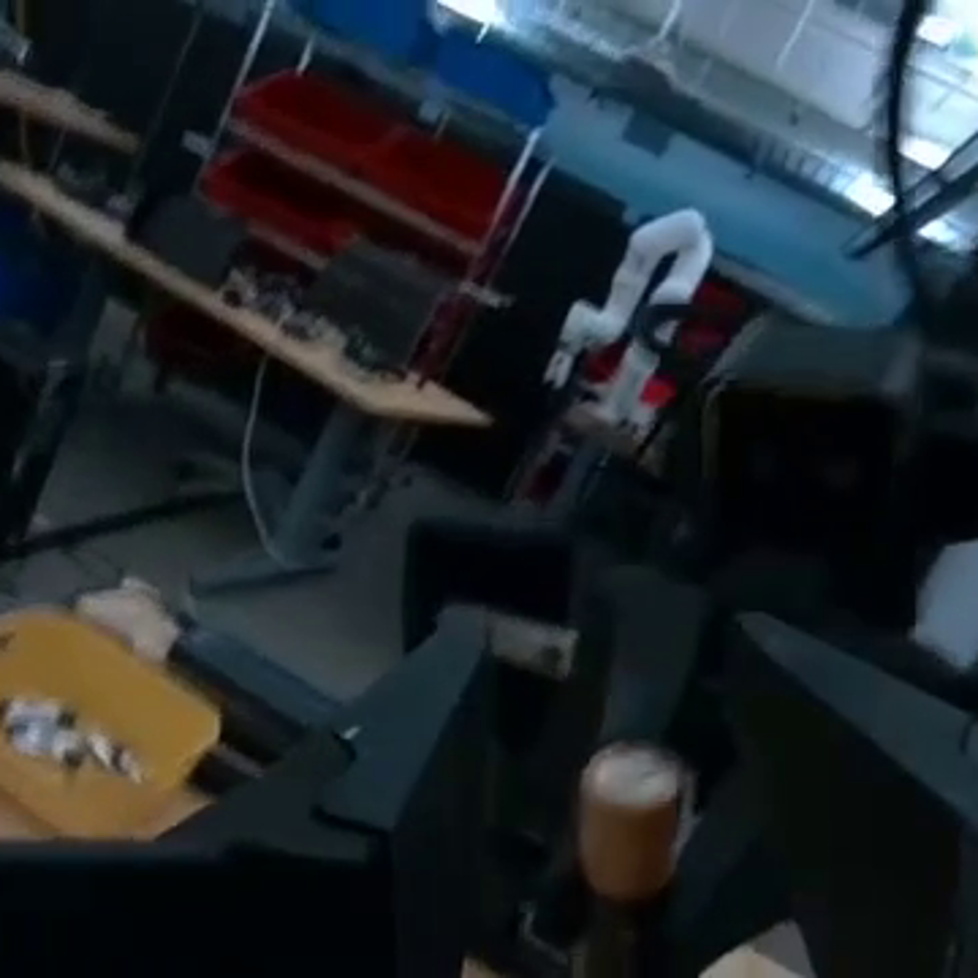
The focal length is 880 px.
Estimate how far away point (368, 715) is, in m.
0.076
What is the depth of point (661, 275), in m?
2.451
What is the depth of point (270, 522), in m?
2.956
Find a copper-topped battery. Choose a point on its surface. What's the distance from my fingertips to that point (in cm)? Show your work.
Where the fingertips would meet: pixel (611, 651), depth ≈ 11.0 cm
Copper-topped battery: pixel (637, 775), depth ≈ 12.5 cm
Ahead = object depth - fingertip depth = 12.5 - 11.0 = 1.5 cm
Right of the fingertips ≈ 0.5 cm
Down from the fingertips ≈ 2.1 cm
Total distance = √(ahead² + right² + down²) = √(1.5² + 0.5² + 2.1²) = 2.6 cm
